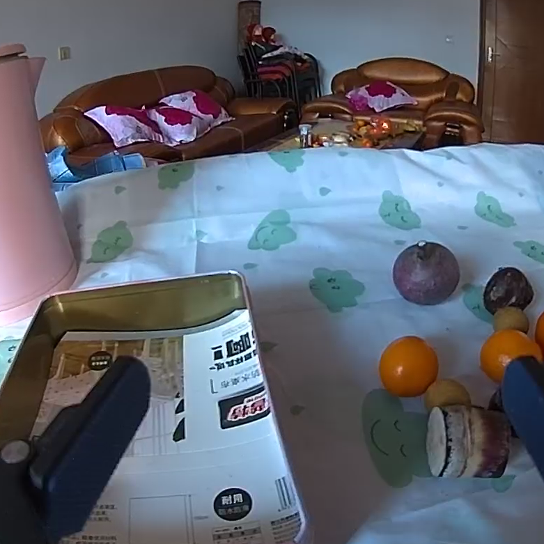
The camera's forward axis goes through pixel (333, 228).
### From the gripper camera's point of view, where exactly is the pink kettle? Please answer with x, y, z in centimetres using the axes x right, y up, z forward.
(-27.0, -1.0, 28.2)

